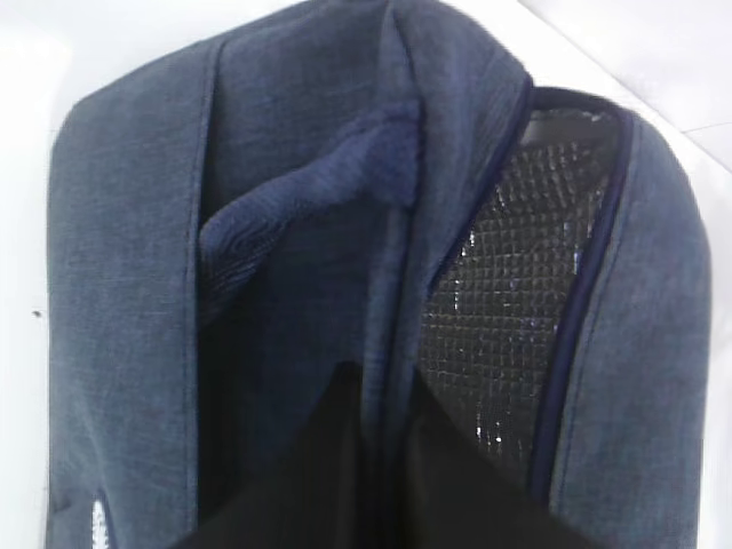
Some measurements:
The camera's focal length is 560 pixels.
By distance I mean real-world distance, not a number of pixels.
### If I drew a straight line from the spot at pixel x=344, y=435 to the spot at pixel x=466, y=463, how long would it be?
0.7 in.

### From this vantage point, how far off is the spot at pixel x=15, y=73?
7.2 in.

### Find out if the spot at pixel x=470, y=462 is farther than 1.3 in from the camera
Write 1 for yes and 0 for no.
1

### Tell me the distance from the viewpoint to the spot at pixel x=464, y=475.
3.0 in.

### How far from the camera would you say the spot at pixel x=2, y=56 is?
7.2 in.

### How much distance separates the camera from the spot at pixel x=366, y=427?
3.6 in.

